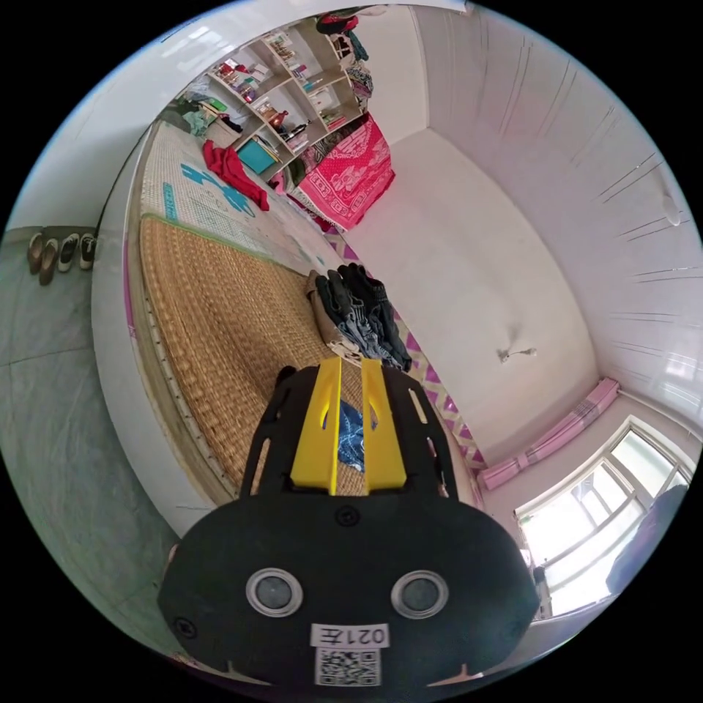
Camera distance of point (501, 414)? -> 2.72 m
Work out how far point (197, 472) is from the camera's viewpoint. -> 0.20 m
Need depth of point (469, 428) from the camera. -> 2.90 m
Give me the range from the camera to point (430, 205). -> 2.45 m
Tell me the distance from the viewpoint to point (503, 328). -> 2.51 m
